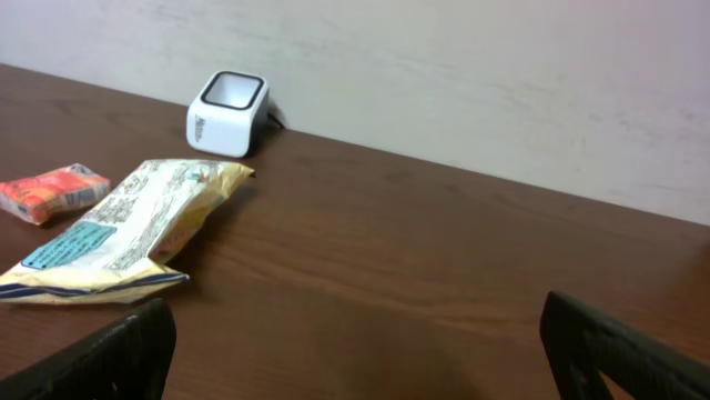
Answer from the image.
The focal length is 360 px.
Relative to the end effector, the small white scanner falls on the left.
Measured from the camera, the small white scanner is 482 mm away.
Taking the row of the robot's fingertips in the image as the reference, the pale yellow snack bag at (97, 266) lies above it.
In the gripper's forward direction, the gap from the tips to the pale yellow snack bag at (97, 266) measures 132 mm.
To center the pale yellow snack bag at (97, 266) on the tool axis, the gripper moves 177 mm left and 74 mm down.
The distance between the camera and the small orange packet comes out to 319 mm.
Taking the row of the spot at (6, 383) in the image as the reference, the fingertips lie above it.
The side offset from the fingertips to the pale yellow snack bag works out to 177 mm left.
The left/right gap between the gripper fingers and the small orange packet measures 271 mm left.
